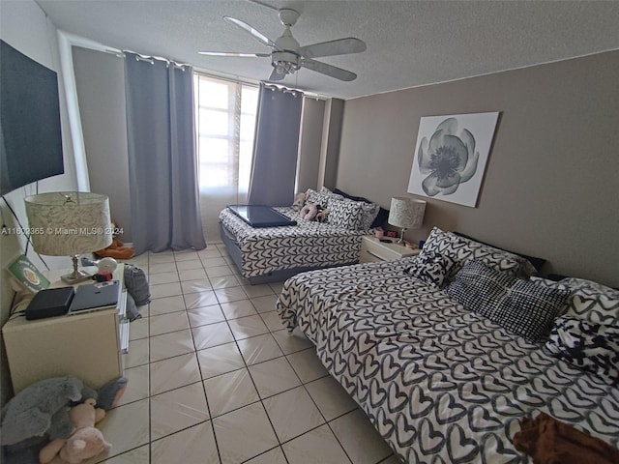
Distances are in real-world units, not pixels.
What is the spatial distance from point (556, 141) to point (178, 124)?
12.2 feet

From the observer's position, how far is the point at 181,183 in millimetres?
3541

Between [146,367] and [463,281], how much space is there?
2283mm

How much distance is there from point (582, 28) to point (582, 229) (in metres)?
1.24

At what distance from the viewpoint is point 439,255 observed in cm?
231

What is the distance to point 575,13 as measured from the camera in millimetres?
1402

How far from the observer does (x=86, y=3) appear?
73.8 inches

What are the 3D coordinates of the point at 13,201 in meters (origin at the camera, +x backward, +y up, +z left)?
(-1.45, 0.16, 1.55)

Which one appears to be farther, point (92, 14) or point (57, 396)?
point (92, 14)

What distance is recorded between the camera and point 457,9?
148 cm

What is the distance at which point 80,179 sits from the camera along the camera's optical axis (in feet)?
9.18

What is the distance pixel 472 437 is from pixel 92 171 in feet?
13.7

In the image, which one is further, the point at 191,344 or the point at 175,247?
the point at 175,247

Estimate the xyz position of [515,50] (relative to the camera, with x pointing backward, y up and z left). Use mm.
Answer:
(-1909, 1253, -1427)

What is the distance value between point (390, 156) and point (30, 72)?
10.5 ft

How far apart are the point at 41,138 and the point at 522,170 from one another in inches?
133

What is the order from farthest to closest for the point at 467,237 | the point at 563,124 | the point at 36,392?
the point at 467,237
the point at 563,124
the point at 36,392

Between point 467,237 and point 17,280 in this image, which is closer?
point 17,280

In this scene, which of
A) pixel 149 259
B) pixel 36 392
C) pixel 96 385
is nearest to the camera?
pixel 36 392

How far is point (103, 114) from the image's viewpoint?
3.18m

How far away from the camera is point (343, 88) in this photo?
3559 mm

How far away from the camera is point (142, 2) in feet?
5.82

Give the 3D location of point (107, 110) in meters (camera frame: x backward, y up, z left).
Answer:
(-3.18, 1.40, 2.32)
